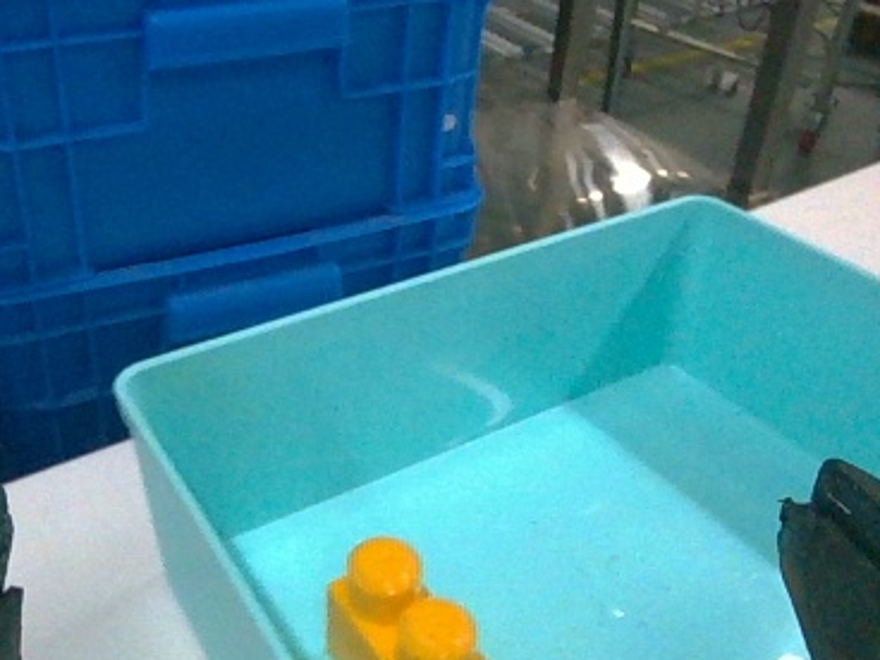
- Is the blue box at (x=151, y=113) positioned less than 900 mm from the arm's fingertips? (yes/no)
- Yes.
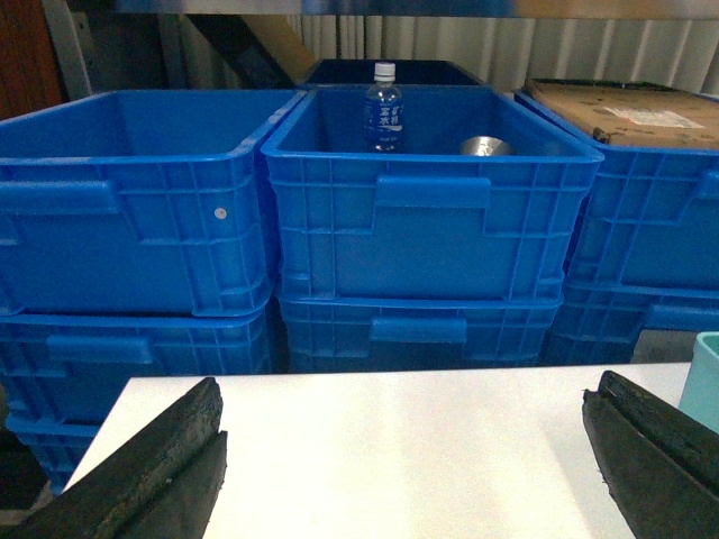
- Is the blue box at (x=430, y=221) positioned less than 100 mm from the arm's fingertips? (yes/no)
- No.
